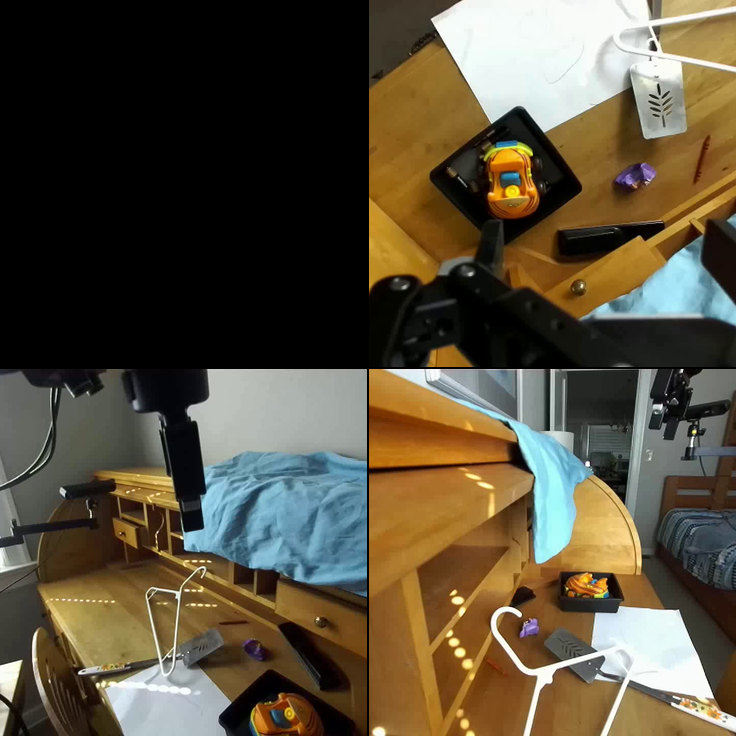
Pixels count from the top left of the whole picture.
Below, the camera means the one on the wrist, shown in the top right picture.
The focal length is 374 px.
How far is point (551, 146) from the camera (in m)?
0.550
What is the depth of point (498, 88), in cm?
55.2
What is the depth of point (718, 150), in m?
0.655
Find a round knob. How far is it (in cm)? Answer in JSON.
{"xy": [578, 287], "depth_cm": 48.2}
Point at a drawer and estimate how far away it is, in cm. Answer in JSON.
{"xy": [615, 274], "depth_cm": 49.1}
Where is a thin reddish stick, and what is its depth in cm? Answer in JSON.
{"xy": [701, 158], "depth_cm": 65.6}
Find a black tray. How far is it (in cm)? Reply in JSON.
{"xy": [563, 179], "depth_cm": 62.0}
